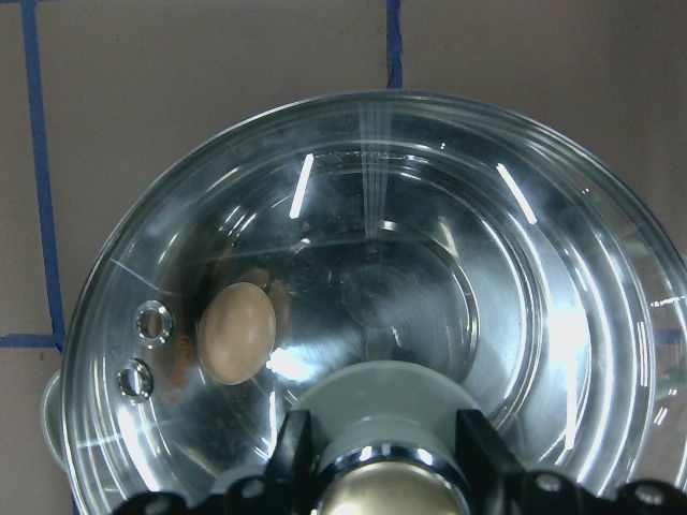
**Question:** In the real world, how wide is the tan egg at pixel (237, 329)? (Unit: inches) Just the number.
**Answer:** 1.7

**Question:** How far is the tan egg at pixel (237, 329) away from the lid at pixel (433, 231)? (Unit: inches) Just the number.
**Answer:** 4.7

